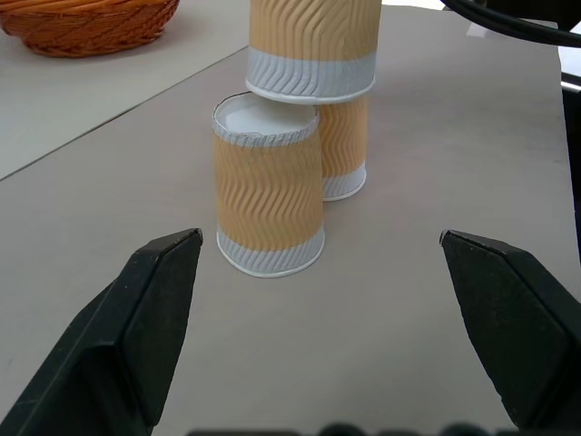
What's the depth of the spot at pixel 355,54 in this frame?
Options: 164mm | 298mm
164mm
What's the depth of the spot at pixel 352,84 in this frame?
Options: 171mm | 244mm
171mm
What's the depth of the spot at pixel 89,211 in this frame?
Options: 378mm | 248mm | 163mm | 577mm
248mm
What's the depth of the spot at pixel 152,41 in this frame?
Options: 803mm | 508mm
508mm
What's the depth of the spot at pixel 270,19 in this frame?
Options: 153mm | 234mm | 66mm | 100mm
153mm
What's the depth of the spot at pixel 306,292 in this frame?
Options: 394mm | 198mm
198mm
